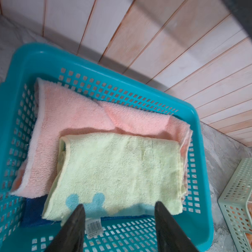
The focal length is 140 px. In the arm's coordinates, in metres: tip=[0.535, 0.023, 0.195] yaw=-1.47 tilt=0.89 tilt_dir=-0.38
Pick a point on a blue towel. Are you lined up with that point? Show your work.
Blue towel: at (34, 212)
Going straight down, the gripper lands at: (71, 192)
Offset right in the picture ≈ -0.044 m
Offset up in the picture ≈ -0.025 m
Picture right, in the arm's axes = (cos(yaw), sin(yaw)) = (cos(-1.47), sin(-1.47)) = (0.101, -0.995)
Picture up, in the arm's axes = (-sin(yaw), cos(yaw)) = (0.995, 0.101)
Move = offset right × picture right + offset up × picture up = -0.044 × (0.101, -0.995) + (-0.025) × (0.995, 0.101) = (-0.029, 0.041) m
Target = tip + move = (0.535, 0.023) + (-0.029, 0.041) = (0.506, 0.064) m
Length of the move = √((-0.029)² + 0.041²) = 0.050 m
Lined up (within 0.02 m)? 0.050 ≥ 0.02, so no
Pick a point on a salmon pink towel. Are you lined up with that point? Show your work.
Salmon pink towel: at (70, 118)
Going straight down, the gripper lands at: (71, 192)
Offset right in the picture ≈ -0.018 m
Offset up in the picture ≈ 0.092 m
Picture right, in the arm's axes = (cos(yaw), sin(yaw)) = (cos(-1.47), sin(-1.47)) = (0.101, -0.995)
Picture up, in the arm's axes = (-sin(yaw), cos(yaw)) = (0.995, 0.101)
Move = offset right × picture right + offset up × picture up = -0.018 × (0.101, -0.995) + 0.092 × (0.995, 0.101) = (0.090, 0.027) m
Target = tip + move = (0.535, 0.023) + (0.090, 0.027) = (0.625, 0.050) m
Length of the move = √(0.090² + 0.027²) = 0.094 m
Lined up (within 0.02 m)? 0.094 ≥ 0.02, so no
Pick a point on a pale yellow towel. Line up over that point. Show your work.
Pale yellow towel: at (119, 170)
Going straight down, the gripper lands at: (71, 192)
Offset right in the picture ≈ 0.081 m
Offset up in the picture ≈ 0.029 m
Picture right, in the arm's axes = (cos(yaw), sin(yaw)) = (cos(-1.47), sin(-1.47)) = (0.101, -0.995)
Picture up, in the arm's axes = (-sin(yaw), cos(yaw)) = (0.995, 0.101)
Move = offset right × picture right + offset up × picture up = 0.081 × (0.101, -0.995) + 0.029 × (0.995, 0.101) = (0.037, -0.078) m
Target = tip + move = (0.535, 0.023) + (0.037, -0.078) = (0.572, -0.055) m
Length of the move = √(0.037² + (-0.078)²) = 0.086 m
Lined up before moving (within 0.02 m)? 0.086 ≥ 0.02, so no
